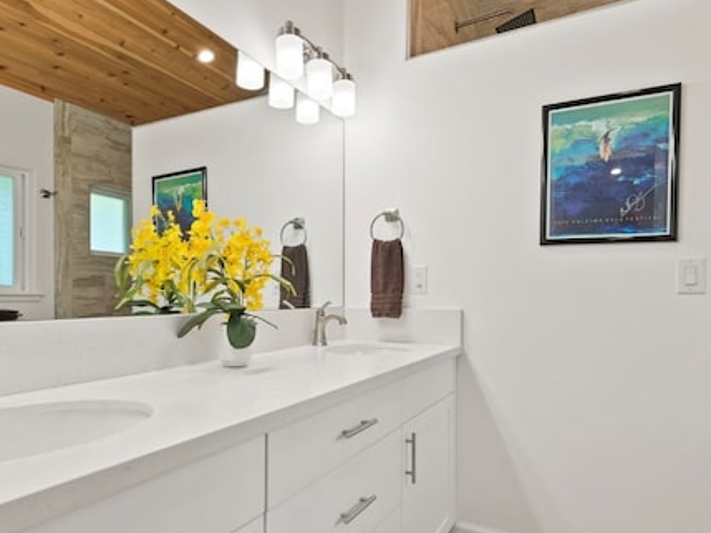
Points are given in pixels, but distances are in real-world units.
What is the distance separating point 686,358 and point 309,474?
1371mm

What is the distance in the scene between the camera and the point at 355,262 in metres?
2.31

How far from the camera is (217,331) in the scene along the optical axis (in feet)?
5.27

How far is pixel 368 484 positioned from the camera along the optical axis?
1.31 meters

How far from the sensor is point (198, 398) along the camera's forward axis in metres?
1.03

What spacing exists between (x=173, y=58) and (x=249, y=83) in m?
0.37

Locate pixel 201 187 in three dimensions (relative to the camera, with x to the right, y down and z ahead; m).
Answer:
(-0.50, -0.25, 1.63)

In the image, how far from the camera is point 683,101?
1742 mm

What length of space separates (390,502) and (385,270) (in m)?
0.98

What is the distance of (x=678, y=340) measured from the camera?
1.72 m

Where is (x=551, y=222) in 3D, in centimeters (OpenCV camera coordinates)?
(72, -16, 192)

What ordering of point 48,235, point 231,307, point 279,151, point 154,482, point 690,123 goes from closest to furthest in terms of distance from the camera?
1. point 154,482
2. point 48,235
3. point 231,307
4. point 690,123
5. point 279,151

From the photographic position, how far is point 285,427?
982 mm

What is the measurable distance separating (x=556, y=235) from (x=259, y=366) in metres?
1.18

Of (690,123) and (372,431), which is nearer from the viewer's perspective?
(372,431)

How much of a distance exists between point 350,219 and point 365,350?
0.62m

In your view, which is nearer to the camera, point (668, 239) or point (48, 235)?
point (48, 235)

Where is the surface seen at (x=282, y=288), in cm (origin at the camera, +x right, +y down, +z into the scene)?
(-30, 9, 204)

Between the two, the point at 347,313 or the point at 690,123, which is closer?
the point at 690,123

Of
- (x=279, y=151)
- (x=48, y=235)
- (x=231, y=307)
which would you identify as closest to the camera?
(x=48, y=235)

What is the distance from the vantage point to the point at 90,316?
1242mm

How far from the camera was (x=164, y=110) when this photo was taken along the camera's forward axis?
1517 mm

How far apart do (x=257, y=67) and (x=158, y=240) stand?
0.89 meters
